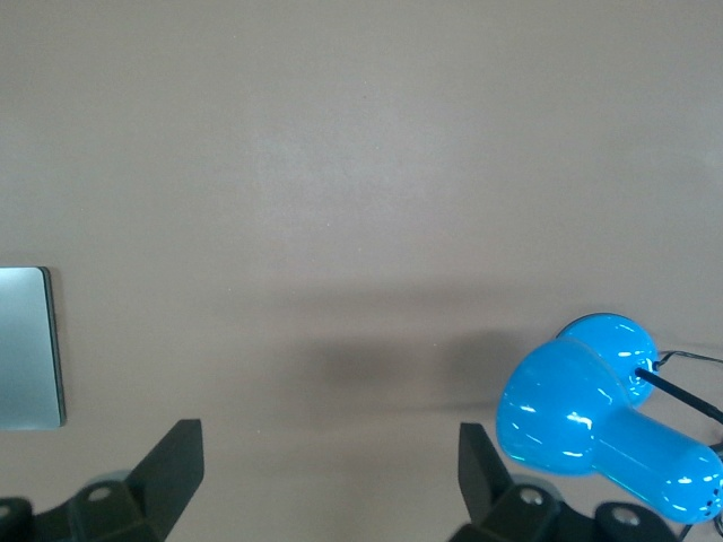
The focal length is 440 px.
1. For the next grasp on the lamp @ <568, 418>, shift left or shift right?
right
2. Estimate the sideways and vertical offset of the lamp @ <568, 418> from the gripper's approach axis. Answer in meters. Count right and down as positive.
[0.164, 0.066]
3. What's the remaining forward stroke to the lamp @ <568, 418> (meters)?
0.150
